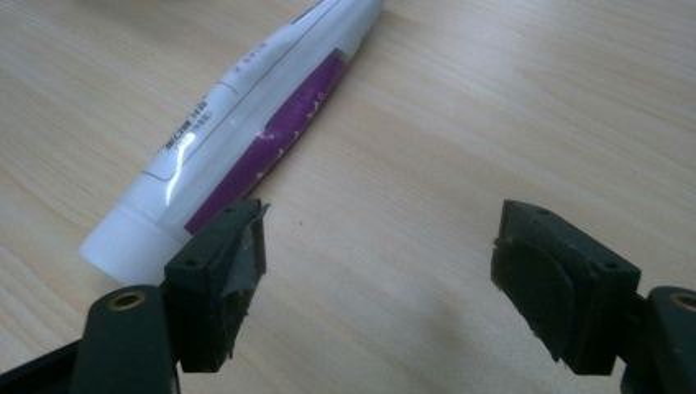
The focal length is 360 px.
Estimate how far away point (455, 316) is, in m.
0.128
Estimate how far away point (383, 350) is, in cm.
12.2
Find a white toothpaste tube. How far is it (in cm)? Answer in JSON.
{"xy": [250, 119], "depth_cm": 13.8}
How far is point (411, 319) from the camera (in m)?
0.127
